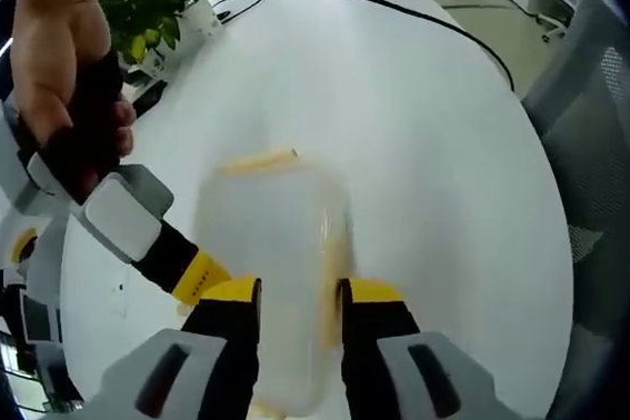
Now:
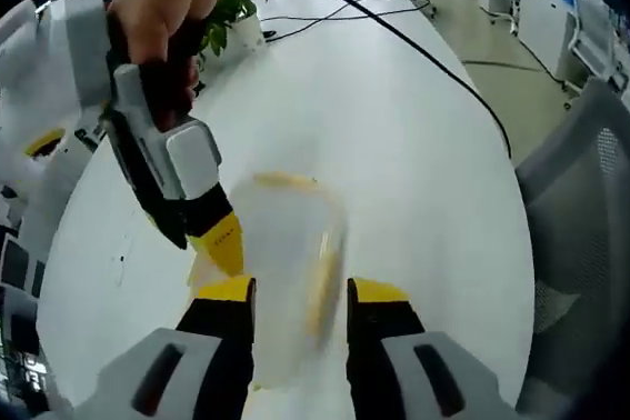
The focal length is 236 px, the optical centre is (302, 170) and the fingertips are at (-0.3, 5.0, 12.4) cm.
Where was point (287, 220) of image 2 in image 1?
[274, 207]
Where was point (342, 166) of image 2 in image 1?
[325, 131]
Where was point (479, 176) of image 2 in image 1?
[483, 115]
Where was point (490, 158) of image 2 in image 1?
[490, 94]
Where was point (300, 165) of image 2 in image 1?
[277, 140]
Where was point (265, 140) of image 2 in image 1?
[235, 123]
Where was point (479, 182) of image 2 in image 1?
[485, 122]
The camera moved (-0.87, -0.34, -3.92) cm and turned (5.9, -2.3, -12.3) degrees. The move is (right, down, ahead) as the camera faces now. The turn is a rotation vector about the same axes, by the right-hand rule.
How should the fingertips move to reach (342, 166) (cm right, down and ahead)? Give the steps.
Match in image 1: (325, 131)
Lens distortion: small
Corrected for the turn = (325, 131) rotated by (-5.9, 2.3, 12.3) degrees = (339, 162)
Shift in y = 162 - 166 = -4 px, too small to triangulate
Depth by eye ≈ 28.7 cm
Right of the camera = (x - centre x) × depth / focal length = (342 - 302) × 28.7 / 236 = 4.9 cm
Down from the camera = (y - centre y) × depth / focal length = (166 - 170) × 28.7 / 236 = -0.5 cm
Offset = (right, down, depth) - fingertips = (4.9, -0.5, 28.7) - (-0.3, 5.0, 12.4) = (5.2, -5.5, 16.3) cm
Would the fingertips close on that exact spot? no
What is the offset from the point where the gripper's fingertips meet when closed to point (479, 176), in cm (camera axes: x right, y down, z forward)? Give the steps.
Match in image 1: (483, 115)
Lens distortion: too large to triangulate
Depth by eye ≈ 21.9 cm
Right of the camera ≈ 20.7 cm
Down from the camera ≈ 0.6 cm
Offset = (right, down, depth) - fingertips = (20.7, 0.6, 21.9) - (-0.3, 5.0, 12.4) = (21.0, -4.4, 9.5) cm
Would the fingertips close on that exact spot? no
